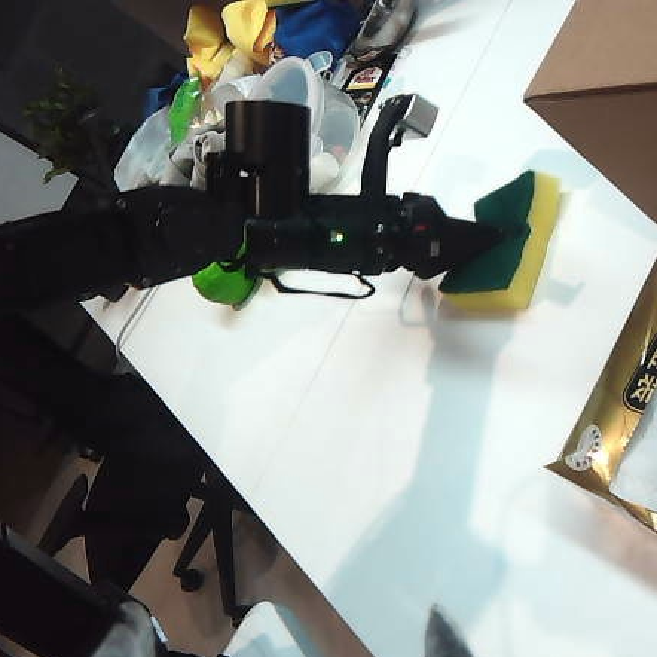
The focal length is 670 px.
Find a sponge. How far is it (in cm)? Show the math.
Pixel: (526, 253)
Endpoints: (477, 311), (537, 172)
Span in the image = √((537 − 477)² + (311 − 172)²) = 151 px
Physical span ≈ 11.2 cm
Distance = focal length × physical span ÷ span in the image = 670 × 11.2 ÷ 151 = 49.7 cm
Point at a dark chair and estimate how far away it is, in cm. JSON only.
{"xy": [97, 492], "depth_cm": 178.6}
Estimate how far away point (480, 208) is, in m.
0.545
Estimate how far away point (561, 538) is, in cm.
39.5
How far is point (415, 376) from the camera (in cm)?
56.1
